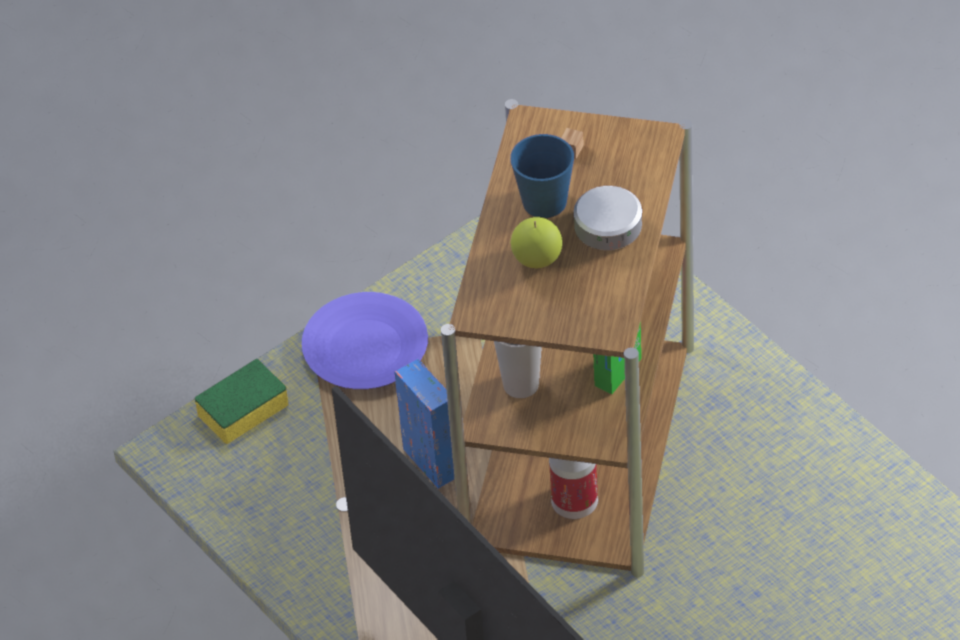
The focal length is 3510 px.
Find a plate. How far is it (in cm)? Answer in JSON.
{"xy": [363, 339], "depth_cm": 491.8}
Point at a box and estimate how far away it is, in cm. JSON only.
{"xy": [425, 422], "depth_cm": 465.6}
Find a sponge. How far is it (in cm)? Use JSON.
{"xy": [241, 401], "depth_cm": 481.1}
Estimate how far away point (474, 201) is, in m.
5.943
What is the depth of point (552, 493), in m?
4.675
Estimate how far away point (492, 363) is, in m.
4.582
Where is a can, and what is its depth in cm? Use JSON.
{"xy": [607, 218], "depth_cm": 439.2}
